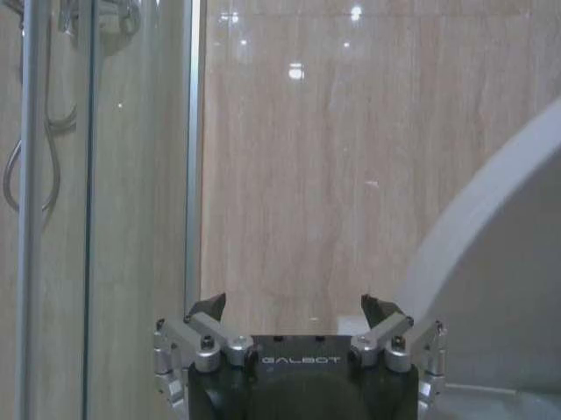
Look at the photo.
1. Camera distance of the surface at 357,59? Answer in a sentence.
The surface at 357,59 is at a depth of 77 cm.
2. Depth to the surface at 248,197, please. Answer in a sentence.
Looking through the camera, the surface at 248,197 is about 76 cm away.
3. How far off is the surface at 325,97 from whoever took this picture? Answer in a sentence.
The surface at 325,97 sits 77 cm from the camera.
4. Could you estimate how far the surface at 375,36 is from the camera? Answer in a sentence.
The surface at 375,36 appears at a camera distance of 77 cm.
